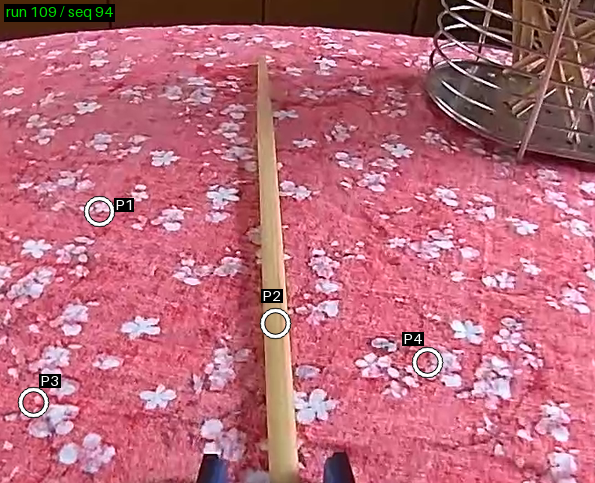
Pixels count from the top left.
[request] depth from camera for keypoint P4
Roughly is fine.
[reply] 150 mm
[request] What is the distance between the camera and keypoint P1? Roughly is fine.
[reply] 189 mm
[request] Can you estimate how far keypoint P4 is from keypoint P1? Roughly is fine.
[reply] 120 mm
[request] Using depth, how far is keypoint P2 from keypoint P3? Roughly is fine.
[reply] 68 mm
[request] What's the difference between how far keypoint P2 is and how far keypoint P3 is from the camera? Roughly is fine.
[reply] 21 mm
